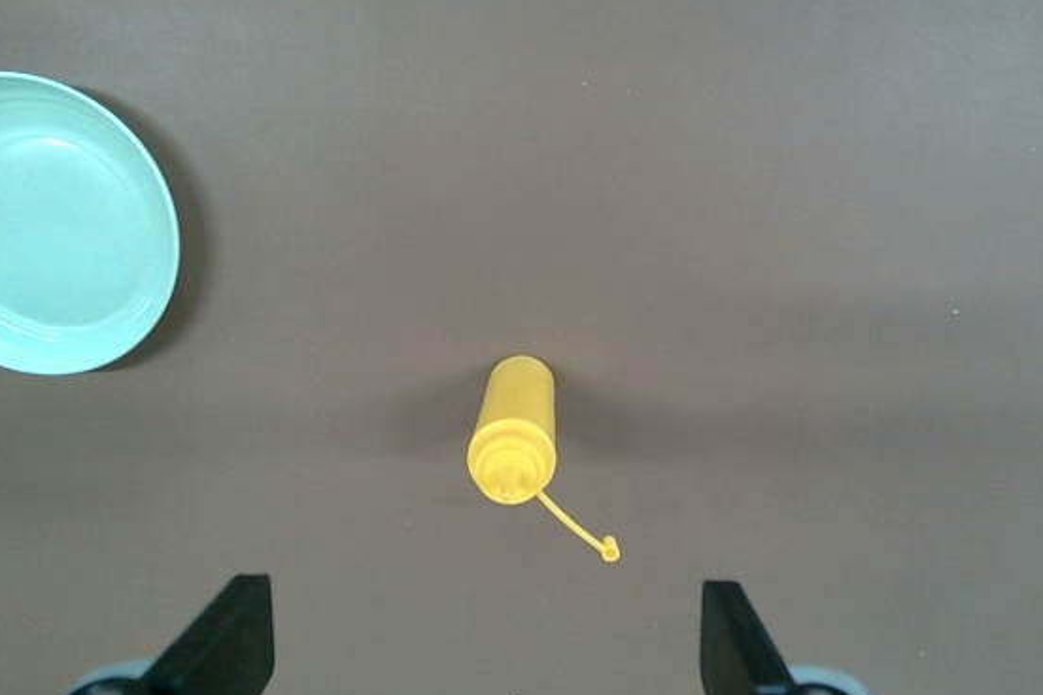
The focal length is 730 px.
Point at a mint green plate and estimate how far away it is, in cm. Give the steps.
Position in the image: (55, 231)
Endpoints: (55, 82), (55, 372)
Size in pixels = 372 - 82 = 290 px
True size ≈ 19.5 cm
Distance from the camera = focal length * true size / size in pixels = 730 * 19.5 / 290 = 49.1 cm
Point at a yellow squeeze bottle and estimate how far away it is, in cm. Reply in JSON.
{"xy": [512, 448], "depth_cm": 37.7}
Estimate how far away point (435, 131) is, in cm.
48.2
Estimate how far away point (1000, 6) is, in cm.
45.9
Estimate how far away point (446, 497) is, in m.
0.550
